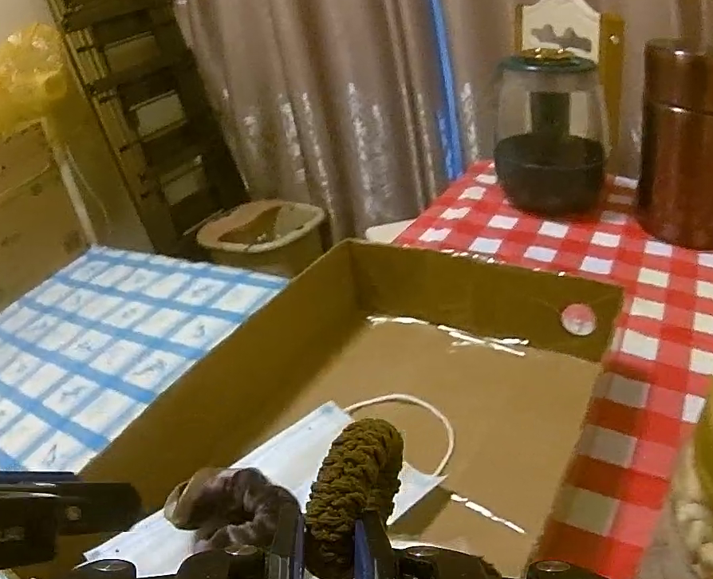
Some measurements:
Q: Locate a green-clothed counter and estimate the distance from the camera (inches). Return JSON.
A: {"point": null, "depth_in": null}
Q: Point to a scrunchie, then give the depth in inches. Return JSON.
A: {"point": [234, 501], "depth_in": 10.1}
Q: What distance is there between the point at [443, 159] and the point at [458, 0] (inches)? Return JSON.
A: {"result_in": 19.0}
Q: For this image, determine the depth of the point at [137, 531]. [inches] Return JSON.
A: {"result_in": 10.5}
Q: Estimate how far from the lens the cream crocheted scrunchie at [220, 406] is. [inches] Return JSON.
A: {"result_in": null}
